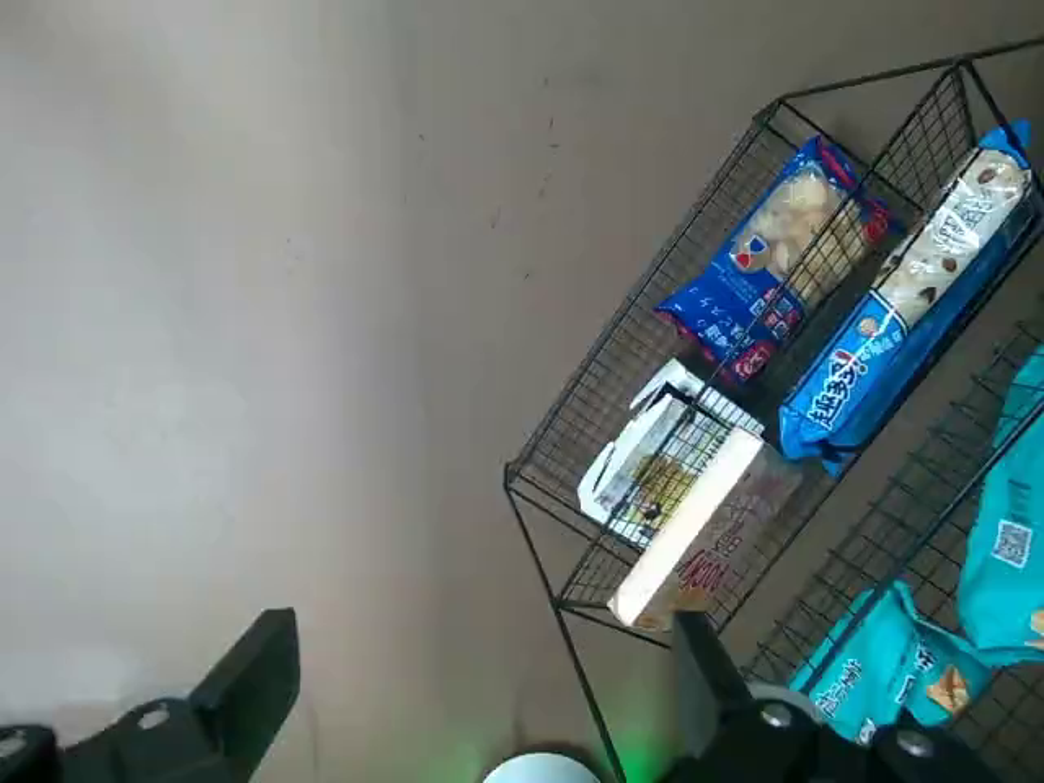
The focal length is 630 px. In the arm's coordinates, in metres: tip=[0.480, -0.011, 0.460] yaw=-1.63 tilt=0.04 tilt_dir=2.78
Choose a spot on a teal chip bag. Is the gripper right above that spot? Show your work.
Teal chip bag: pixel (1002, 575)
Spot straight below the gripper: (522, 378)
Error right in the image ≈ 0.185 m
Error up in the image ≈ -0.027 m
Image right, in the arm's axes = (cos(yaw), sin(yaw)) = (cos(-1.63), sin(-1.63)) = (-0.059, -0.998)
Image up, in the arm's axes = (-sin(yaw), cos(yaw)) = (0.998, -0.059)
Move = error right · image right + error up · image up = 0.185 · (-0.059, -0.998) + (-0.027) · (0.998, -0.059) = (-0.038, -0.183) m
Target = tip + move = (0.480, -0.011) + (-0.038, -0.183) = (0.442, -0.194) m
Length of the move = √((-0.038)² + (-0.183)²) = 0.187 m
Lined up (within 0.02 m)? 0.187 ≥ 0.02, so no
